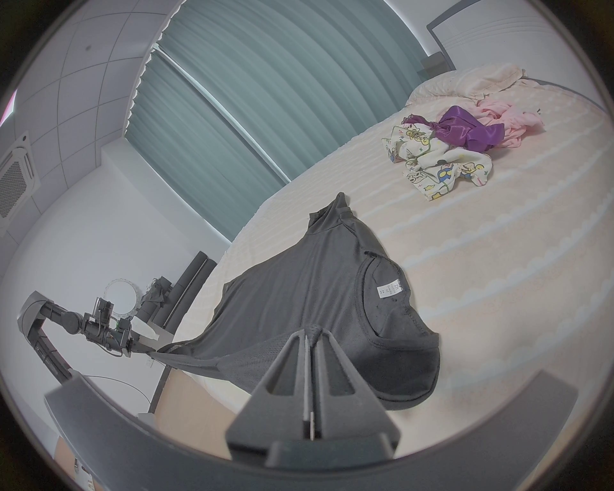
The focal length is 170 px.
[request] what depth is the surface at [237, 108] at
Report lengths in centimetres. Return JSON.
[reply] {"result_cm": 129.8}
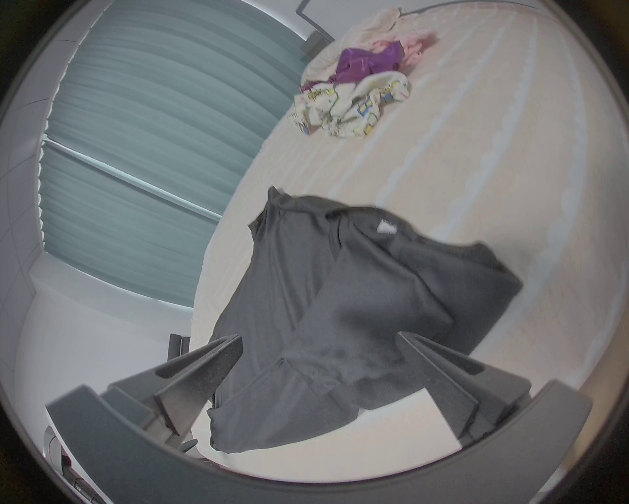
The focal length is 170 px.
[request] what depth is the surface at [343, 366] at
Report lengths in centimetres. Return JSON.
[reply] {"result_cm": 12.7}
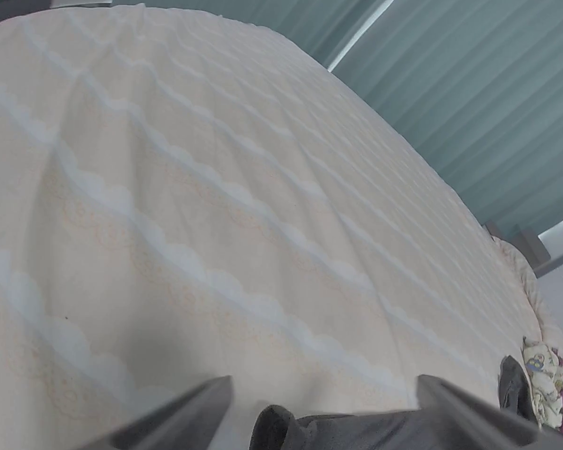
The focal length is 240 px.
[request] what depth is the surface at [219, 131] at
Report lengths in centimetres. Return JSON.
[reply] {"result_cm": 25.1}
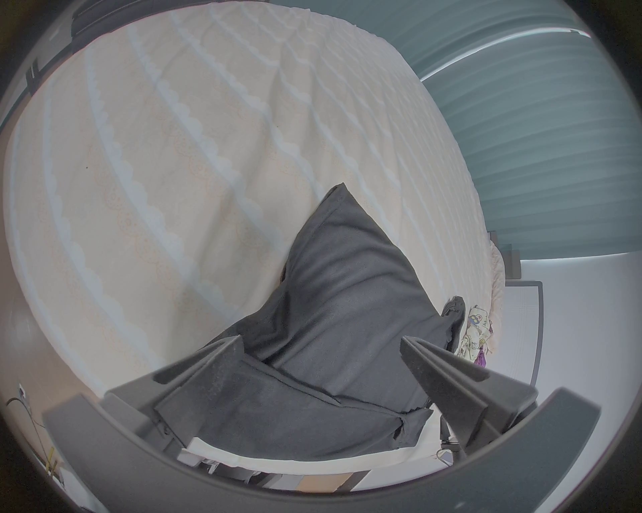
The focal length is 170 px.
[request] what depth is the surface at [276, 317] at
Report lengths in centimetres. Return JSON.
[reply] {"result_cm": 14.9}
